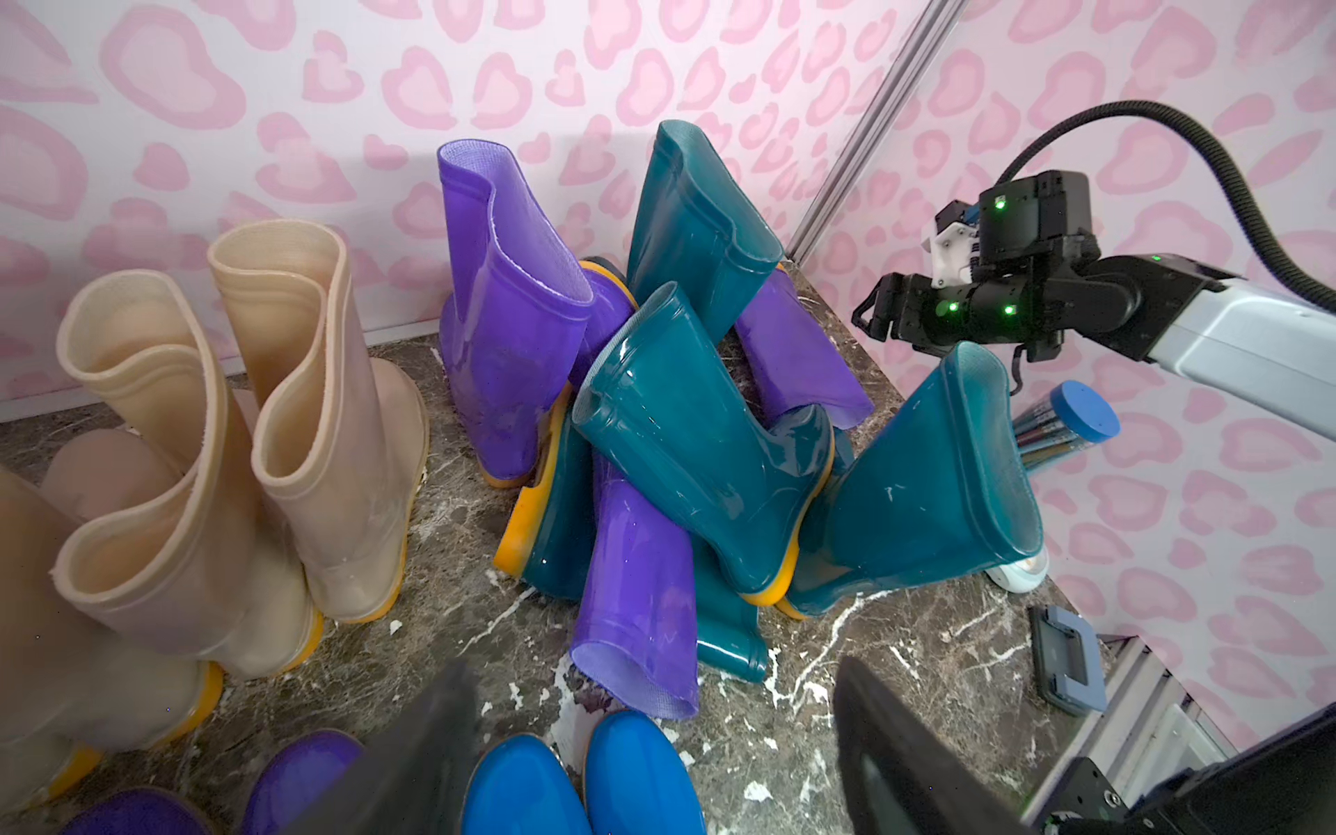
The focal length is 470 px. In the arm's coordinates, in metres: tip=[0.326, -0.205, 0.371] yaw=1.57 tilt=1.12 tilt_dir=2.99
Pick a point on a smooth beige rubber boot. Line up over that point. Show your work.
Smooth beige rubber boot: pixel (340, 424)
Where the gripper would land: (528, 752)
Gap right in the picture ≈ -0.115 m
Gap up in the picture ≈ 0.105 m
Picture right, in the arm's axes = (cos(yaw), sin(yaw)) = (cos(1.57), sin(1.57)) = (0.001, 1.000)
Picture up, in the arm's axes = (-sin(yaw), cos(yaw)) = (-1.000, 0.001)
Move = gap right × picture right + gap up × picture up = -0.115 × (0.001, 1.000) + 0.105 × (-1.000, 0.001) = (-0.105, -0.115) m
Goal = tip + move = (0.326, -0.205) + (-0.105, -0.115) = (0.221, -0.320) m
Length of the move = √((-0.105)² + (-0.115)²) = 0.156 m
Lined up before the move (within 0.02 m)? 0.156 ≥ 0.02, so no
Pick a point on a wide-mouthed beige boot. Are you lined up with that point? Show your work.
Wide-mouthed beige boot: pixel (108, 682)
Where the gripper would land: (528, 752)
Gap right in the picture ≈ -0.226 m
Gap up in the picture ≈ 0.023 m
Picture right, in the arm's axes = (cos(yaw), sin(yaw)) = (cos(1.57), sin(1.57)) = (0.001, 1.000)
Picture up, in the arm's axes = (-sin(yaw), cos(yaw)) = (-1.000, 0.001)
Move = gap right × picture right + gap up × picture up = -0.226 × (0.001, 1.000) + 0.023 × (-1.000, 0.001) = (-0.023, -0.226) m
Goal = tip + move = (0.326, -0.205) + (-0.023, -0.226) = (0.303, -0.431) m
Length of the move = √((-0.023)² + (-0.226)²) = 0.227 m
Lined up (within 0.02 m)? 0.227 ≥ 0.02, so no
